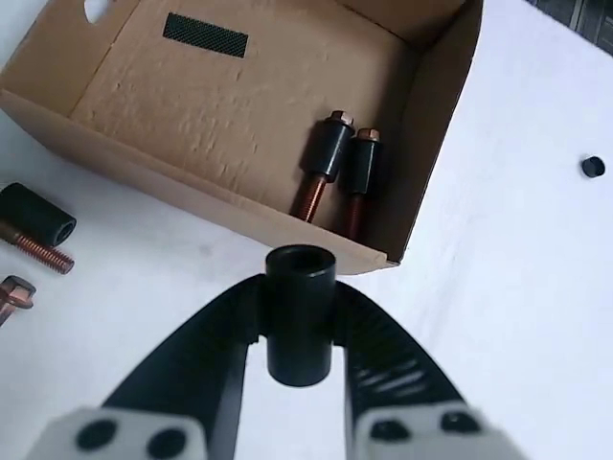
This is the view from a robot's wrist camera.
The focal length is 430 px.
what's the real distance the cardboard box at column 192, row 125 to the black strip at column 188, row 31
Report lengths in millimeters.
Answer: Close to 62 millimeters.
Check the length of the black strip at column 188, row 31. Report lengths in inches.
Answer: Estimated 1.9 inches.
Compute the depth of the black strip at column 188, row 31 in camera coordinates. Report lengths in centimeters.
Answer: The depth is 26.8 centimeters.
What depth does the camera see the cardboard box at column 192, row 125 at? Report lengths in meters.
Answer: Estimated at 0.258 meters.
